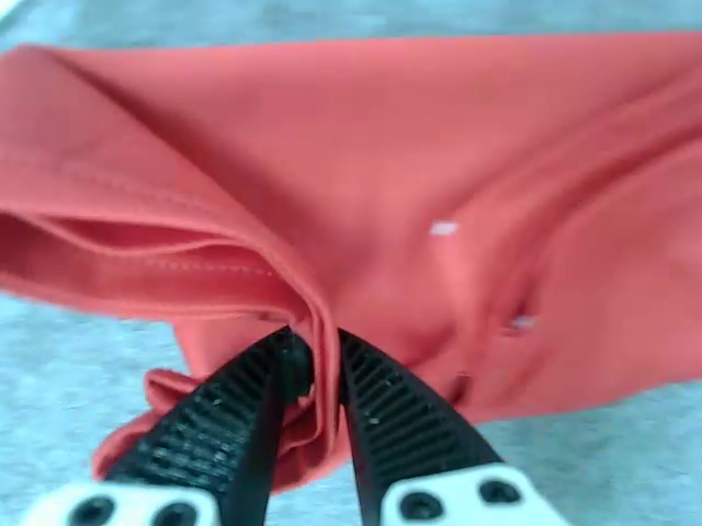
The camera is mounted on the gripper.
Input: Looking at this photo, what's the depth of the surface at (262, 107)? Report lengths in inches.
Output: Roughly 5.5 inches from the viewpoint.
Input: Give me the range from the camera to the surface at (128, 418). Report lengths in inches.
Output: It's 7.7 inches away.
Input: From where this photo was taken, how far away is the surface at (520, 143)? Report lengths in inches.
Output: Depth: 5.7 inches.
